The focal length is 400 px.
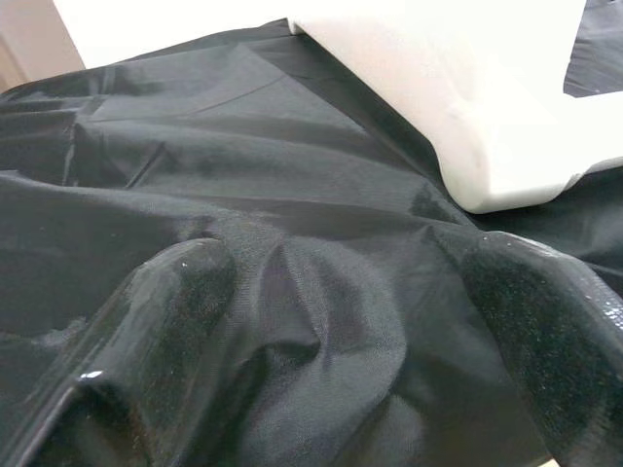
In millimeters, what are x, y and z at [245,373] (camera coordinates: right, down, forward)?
(-19, 40, 111)

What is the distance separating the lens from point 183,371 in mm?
72

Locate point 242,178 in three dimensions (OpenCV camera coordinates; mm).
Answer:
(-35, -25, 194)

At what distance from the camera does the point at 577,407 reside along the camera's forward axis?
6.3cm

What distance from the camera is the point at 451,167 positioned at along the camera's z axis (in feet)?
0.586

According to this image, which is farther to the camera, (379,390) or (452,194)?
(452,194)

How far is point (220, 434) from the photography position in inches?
4.05

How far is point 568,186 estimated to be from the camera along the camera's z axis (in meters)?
0.175

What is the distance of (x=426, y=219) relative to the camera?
0.535 ft

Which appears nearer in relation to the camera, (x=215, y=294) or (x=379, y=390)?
(x=215, y=294)

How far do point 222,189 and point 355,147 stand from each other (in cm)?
7.5

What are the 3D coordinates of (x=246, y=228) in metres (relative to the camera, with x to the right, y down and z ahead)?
(-0.025, -0.001, 0.148)

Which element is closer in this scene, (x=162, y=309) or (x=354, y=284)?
(x=162, y=309)

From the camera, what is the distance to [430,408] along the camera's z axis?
0.385 ft

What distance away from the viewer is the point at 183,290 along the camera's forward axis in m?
0.073

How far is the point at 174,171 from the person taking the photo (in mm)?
207

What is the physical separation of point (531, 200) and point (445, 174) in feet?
0.125

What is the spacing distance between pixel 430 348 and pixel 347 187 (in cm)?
8.9

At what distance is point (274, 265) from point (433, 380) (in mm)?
62

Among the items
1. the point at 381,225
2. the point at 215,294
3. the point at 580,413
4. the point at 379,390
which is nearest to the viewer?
the point at 580,413

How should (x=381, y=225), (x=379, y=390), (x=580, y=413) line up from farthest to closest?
1. (x=381, y=225)
2. (x=379, y=390)
3. (x=580, y=413)

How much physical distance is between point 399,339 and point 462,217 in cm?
6.9
